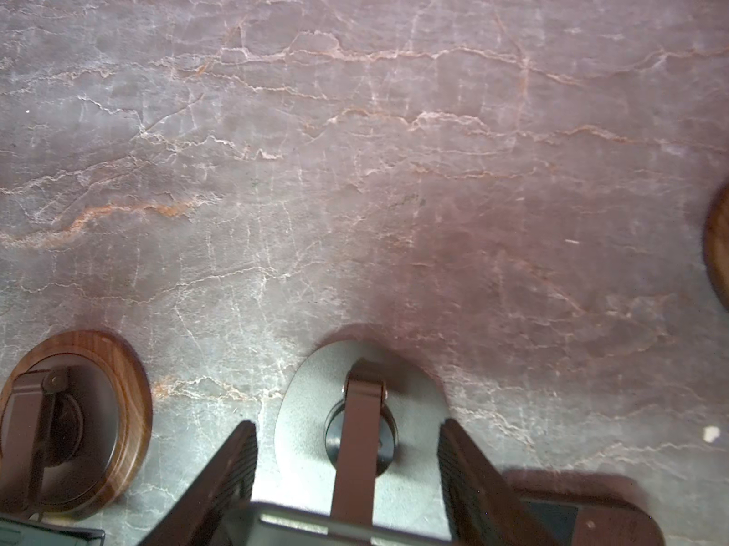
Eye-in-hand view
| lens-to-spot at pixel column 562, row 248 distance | 0.165 m. |
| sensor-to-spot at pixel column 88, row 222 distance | 0.180 m. |
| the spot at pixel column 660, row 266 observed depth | 0.162 m. |
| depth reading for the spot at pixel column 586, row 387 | 0.157 m. |
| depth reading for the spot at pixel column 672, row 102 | 0.171 m. |
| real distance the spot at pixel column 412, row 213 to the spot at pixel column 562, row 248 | 0.078 m. |
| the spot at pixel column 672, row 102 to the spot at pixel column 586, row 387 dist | 0.147 m. |
